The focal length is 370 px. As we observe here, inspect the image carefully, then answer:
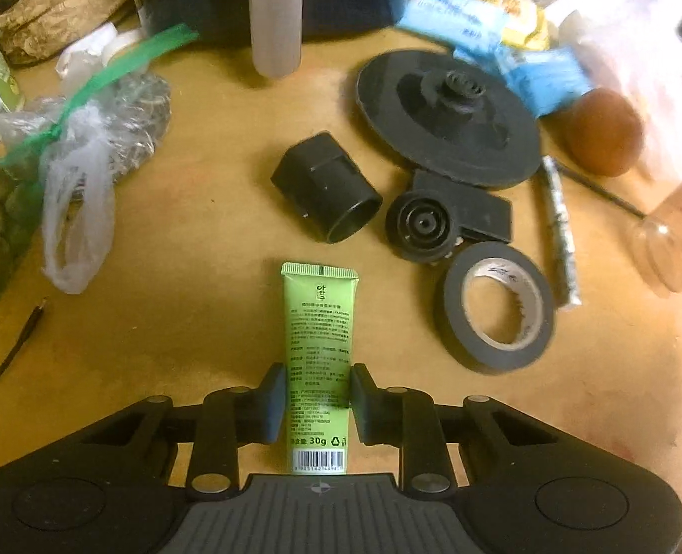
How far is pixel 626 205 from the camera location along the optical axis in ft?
0.847

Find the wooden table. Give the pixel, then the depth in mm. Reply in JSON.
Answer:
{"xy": [203, 305], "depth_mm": 185}

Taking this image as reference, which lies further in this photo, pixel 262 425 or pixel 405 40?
pixel 405 40

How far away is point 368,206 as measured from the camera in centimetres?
19.3

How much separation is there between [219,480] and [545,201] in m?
0.267

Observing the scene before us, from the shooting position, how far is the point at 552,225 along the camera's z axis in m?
0.227

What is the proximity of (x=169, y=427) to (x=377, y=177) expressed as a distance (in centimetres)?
19.2

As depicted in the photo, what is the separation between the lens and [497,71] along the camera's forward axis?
28.0 centimetres

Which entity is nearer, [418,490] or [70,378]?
[418,490]

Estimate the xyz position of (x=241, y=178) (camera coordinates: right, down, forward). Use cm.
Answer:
(-6.1, -6.1, 21.8)

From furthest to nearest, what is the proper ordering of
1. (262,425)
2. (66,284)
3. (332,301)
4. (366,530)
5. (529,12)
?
1. (529,12)
2. (66,284)
3. (332,301)
4. (262,425)
5. (366,530)

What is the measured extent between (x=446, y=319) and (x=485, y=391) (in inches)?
1.91

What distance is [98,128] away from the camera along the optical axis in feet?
0.628

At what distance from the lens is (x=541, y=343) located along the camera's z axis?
18.1 centimetres

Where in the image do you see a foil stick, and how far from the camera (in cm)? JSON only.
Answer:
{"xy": [560, 230], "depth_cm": 21.9}

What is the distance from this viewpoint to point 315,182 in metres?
0.177

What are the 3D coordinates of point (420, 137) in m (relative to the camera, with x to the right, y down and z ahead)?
(0.053, -0.092, 0.229)

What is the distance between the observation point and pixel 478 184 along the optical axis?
0.222 m

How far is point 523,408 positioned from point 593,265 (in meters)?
0.127
